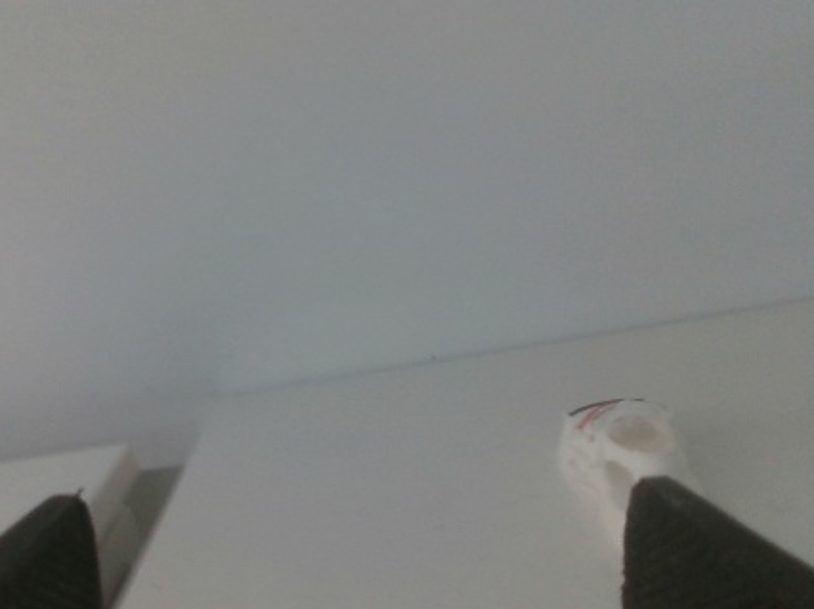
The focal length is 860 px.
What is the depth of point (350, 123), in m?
0.59
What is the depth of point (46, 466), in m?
0.64
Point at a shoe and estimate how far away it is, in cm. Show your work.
Position in the image: (620, 449)
Opposite edges: (577, 493), (671, 428)
Size in the image = √((671 - 577)² + (493 - 428)²) = 114 px
Physical size ≈ 6.0 cm
Distance from the camera = focal length · physical size / size in the image = 860 · 6.0 / 114 = 45.3 cm
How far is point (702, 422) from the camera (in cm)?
50.3
